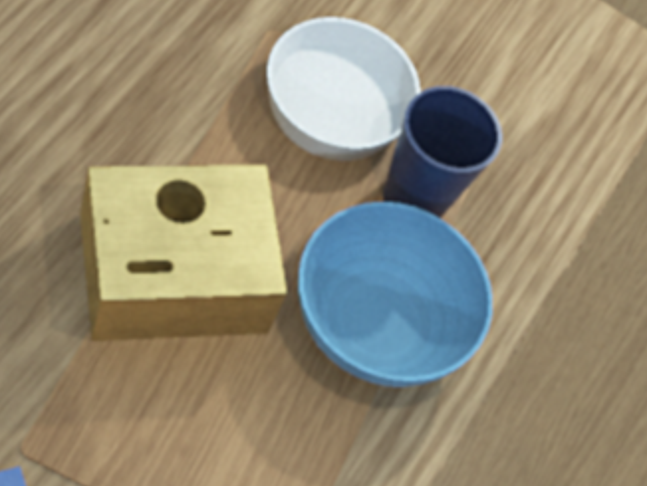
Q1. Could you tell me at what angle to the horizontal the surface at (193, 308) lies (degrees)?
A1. 90

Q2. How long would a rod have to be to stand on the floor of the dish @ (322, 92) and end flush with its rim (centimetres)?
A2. 2.7

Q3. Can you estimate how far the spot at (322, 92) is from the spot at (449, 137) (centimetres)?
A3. 12.2

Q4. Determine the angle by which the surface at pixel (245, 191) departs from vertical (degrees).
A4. 90

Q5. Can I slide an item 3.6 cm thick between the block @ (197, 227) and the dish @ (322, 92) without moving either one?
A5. yes

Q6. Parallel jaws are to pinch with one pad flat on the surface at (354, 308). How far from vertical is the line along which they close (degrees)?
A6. 0

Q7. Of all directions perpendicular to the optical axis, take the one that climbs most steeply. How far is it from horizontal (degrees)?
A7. 32

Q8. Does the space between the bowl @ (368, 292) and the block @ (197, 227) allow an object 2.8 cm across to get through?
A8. no

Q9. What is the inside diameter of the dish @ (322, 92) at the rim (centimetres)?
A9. 12.3

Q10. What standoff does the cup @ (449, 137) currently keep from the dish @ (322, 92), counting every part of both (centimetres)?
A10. 1.2

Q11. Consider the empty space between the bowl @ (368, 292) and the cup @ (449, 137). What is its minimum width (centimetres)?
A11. 1.3

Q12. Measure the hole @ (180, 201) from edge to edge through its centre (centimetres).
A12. 3.8

